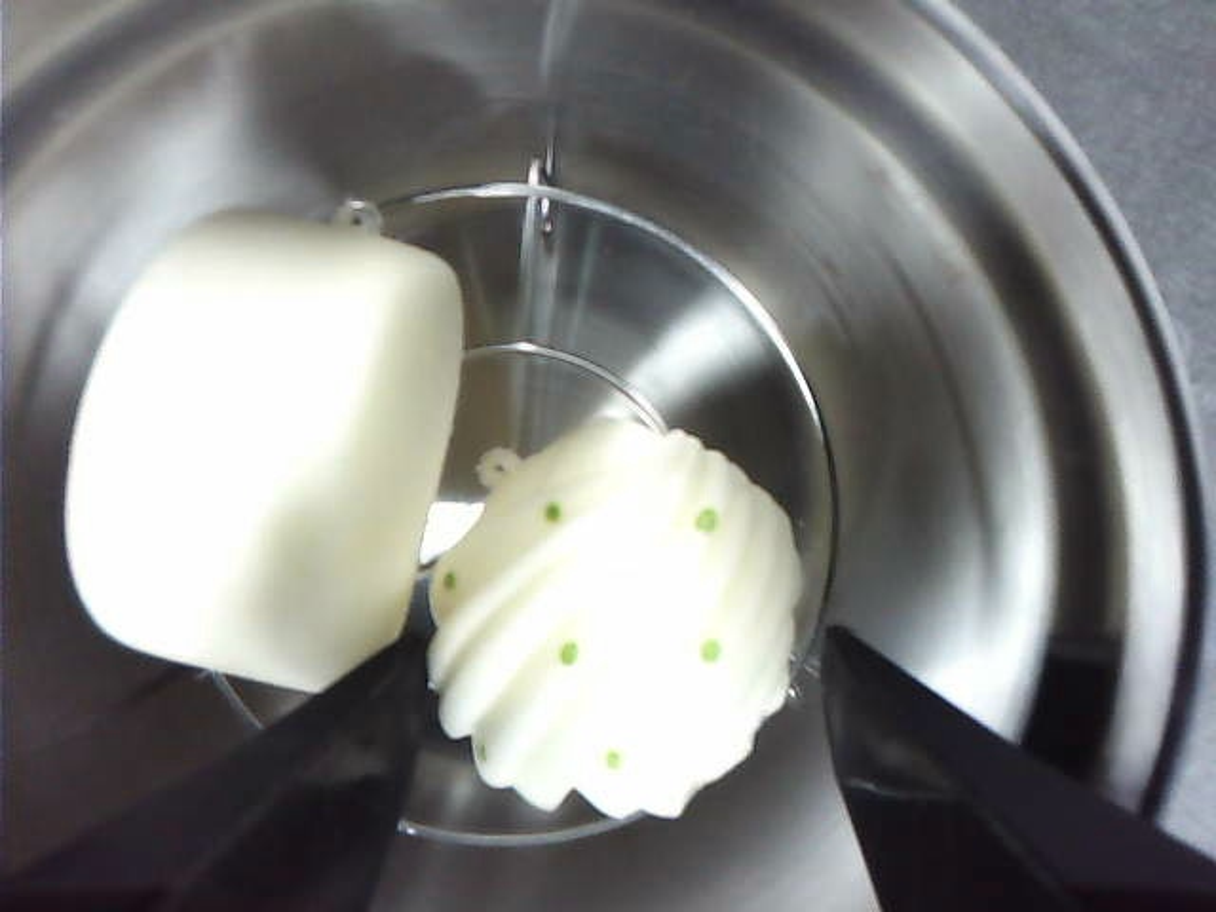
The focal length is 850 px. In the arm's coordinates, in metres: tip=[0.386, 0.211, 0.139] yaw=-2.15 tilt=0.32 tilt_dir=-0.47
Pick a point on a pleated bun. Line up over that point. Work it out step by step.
Pleated bun: at (618, 665)
Spot straight below the gripper: (629, 659)
Offset right in the image ≈ -0.001 m
Offset up in the image ≈ 0.003 m
Image right, in the arm's axes = (cos(yaw), sin(yaw)) = (cos(-2.15), sin(-2.15)) = (-0.547, -0.837)
Image up, in the arm's axes = (-sin(yaw), cos(yaw)) = (0.837, -0.547)
Move = offset right × image right + offset up × image up = -0.001 × (-0.547, -0.837) + 0.003 × (0.837, -0.547) = (0.003, -0.001) m
Goal = tip + move = (0.386, 0.211) + (0.003, -0.001) = (0.389, 0.210) m
Length of the move = √(0.003² + (-0.001)²) = 0.003 m
Lined up before moving (within 0.02 m)? 0.003 < 0.02, so yes
